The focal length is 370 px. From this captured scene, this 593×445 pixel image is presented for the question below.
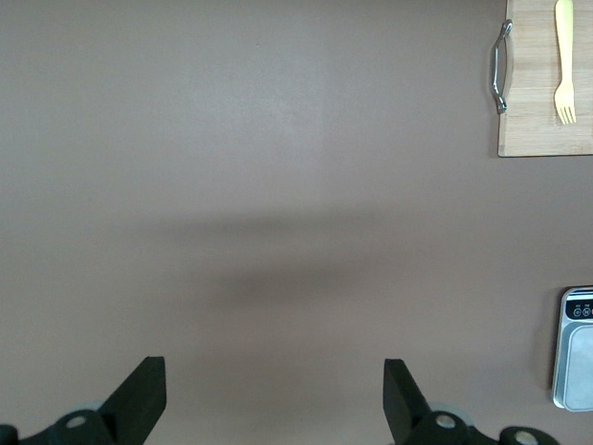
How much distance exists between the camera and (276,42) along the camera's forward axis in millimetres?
477

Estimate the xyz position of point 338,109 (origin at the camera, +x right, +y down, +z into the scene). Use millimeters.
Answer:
(56, -151, 497)

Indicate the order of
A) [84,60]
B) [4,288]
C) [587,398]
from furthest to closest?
[587,398] > [4,288] > [84,60]

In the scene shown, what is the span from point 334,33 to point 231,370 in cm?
49.6

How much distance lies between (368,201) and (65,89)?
1.384 ft

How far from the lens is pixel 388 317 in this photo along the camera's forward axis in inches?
21.82

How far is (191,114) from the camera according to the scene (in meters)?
0.486

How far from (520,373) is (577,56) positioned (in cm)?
47.6

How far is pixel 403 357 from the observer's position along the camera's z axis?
56.7 centimetres

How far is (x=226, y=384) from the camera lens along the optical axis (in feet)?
1.827

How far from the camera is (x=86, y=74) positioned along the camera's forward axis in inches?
18.51

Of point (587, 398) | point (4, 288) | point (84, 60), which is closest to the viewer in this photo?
point (84, 60)

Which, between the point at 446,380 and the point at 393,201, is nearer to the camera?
the point at 393,201

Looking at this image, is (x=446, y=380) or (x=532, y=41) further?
(x=446, y=380)

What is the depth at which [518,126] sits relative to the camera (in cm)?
50.9

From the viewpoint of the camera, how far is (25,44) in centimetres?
46.0

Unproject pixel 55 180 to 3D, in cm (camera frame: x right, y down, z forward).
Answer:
(-31.9, -5.6, 49.0)

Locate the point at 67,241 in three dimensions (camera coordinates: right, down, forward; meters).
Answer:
(-0.313, 0.026, 0.505)

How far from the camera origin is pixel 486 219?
0.537 metres

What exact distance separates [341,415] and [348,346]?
0.119m

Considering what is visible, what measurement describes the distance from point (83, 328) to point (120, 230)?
157 mm

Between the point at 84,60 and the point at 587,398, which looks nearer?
the point at 84,60

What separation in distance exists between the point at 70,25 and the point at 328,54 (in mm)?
323
